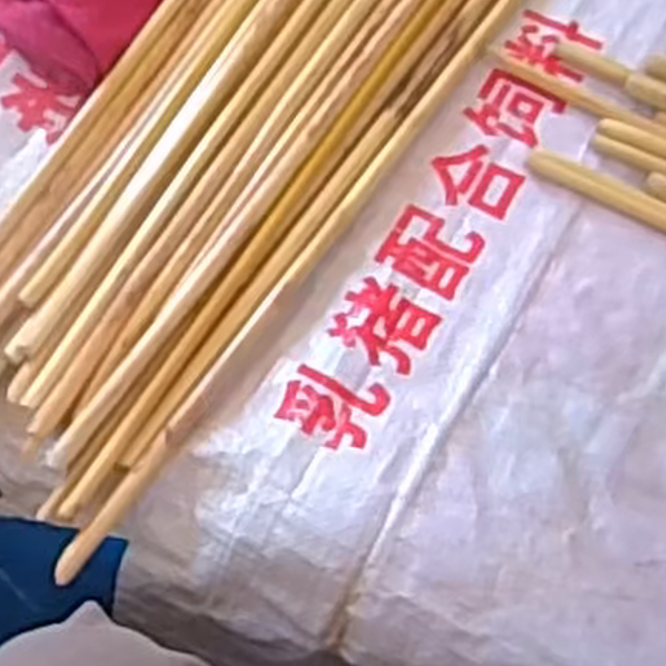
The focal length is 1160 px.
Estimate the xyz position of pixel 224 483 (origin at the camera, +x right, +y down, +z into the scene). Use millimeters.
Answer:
(-47, 64, 498)

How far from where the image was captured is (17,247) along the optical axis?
526 millimetres

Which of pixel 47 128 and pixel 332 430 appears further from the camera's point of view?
pixel 47 128

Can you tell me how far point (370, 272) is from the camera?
0.542 metres

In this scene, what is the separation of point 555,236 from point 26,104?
267 mm

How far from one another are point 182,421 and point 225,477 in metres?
0.030

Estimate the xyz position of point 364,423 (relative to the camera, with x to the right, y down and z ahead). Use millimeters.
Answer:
(14, 39, 507)

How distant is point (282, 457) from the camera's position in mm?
497

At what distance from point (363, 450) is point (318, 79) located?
0.609 ft

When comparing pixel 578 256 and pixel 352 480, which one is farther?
pixel 578 256

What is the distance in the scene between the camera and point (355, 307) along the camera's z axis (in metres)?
0.533

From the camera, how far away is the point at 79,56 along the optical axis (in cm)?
55.0

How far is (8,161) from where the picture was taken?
55.2 centimetres

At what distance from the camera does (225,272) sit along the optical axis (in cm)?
52.8

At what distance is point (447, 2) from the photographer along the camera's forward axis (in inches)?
23.12

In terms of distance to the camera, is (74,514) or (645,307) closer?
(74,514)

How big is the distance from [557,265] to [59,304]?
0.759 ft

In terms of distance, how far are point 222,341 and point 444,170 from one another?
0.142 meters

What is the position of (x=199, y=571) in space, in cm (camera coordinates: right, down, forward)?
(-5.7, 10.1, 49.8)

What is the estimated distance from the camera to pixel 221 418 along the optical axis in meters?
0.504

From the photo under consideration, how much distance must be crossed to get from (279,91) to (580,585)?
0.860 ft
